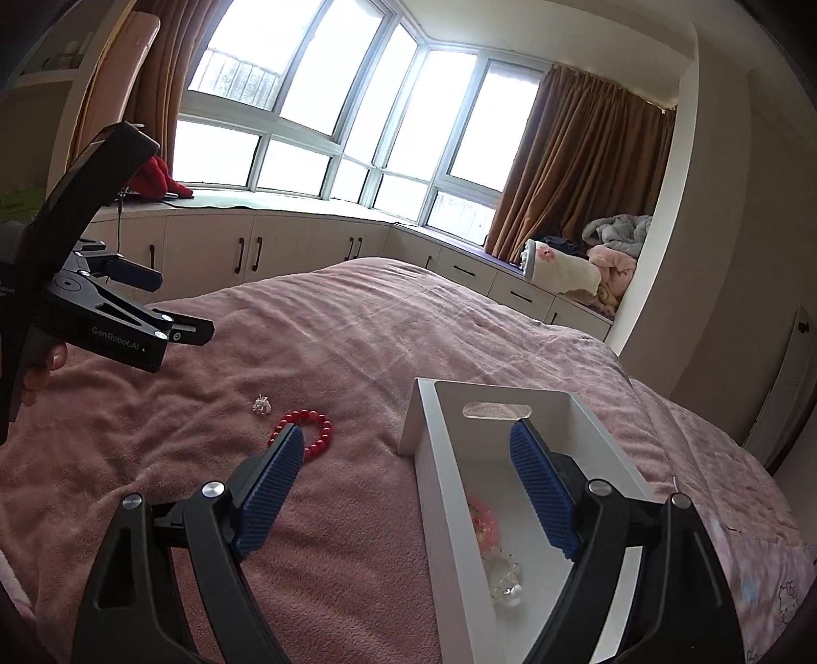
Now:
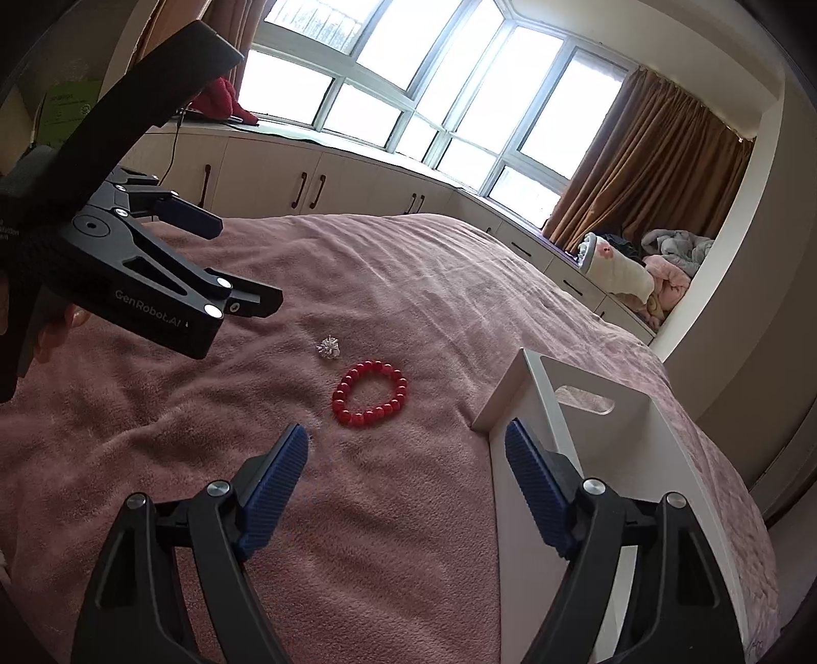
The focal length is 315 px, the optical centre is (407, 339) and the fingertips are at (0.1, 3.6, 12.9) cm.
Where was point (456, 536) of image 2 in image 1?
[382, 546]
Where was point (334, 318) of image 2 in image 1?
[265, 380]
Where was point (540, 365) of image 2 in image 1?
[433, 392]
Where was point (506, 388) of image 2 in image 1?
[414, 416]
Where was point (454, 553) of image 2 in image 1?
[381, 561]
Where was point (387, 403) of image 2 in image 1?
[313, 444]
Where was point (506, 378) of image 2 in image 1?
[410, 408]
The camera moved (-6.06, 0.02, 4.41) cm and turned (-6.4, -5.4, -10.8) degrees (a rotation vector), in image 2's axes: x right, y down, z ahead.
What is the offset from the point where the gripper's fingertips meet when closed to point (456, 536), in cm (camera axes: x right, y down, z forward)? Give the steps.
Match in image 1: (382, 546)
Lens distortion: too large to triangulate
Depth by eye ≈ 18.1 cm
Right of the camera ≈ 3.3 cm
Down from the camera ≈ 13.3 cm
Offset = (right, down, depth) − fingertips = (3.3, 13.3, 18.1) − (0.1, 3.6, 12.9) = (3.2, 9.7, 5.2) cm
Between the fingers? no
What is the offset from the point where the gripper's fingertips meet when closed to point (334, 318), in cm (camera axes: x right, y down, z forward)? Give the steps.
Match in image 1: (265, 380)
Lens distortion: too large to triangulate
Depth by eye ≈ 29.6 cm
Right of the camera = (x − centre x) × depth / focal length = (334 − 407) × 29.6 / 315 = -6.9 cm
Down from the camera = (y − centre y) × depth / focal length = (318 − 339) × 29.6 / 315 = -2.0 cm
Offset = (right, down, depth) − fingertips = (-6.9, -2.0, 29.6) − (0.1, 3.6, 12.9) = (-7.0, -5.6, 16.7) cm
Between the fingers? no
